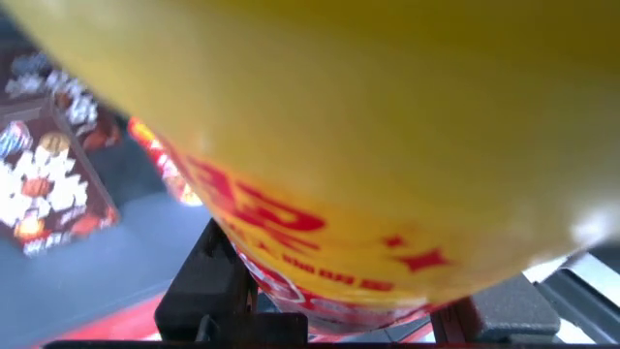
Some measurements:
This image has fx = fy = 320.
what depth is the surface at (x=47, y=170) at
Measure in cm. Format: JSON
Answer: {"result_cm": 26.9}
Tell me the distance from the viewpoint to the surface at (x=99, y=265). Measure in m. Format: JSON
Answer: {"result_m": 0.317}
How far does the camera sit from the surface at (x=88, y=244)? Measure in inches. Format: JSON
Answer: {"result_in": 13.0}
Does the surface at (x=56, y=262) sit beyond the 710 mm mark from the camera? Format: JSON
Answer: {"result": false}
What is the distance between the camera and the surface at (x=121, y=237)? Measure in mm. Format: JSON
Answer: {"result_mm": 340}
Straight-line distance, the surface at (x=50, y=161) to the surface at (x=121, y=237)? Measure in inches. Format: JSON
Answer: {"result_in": 4.3}
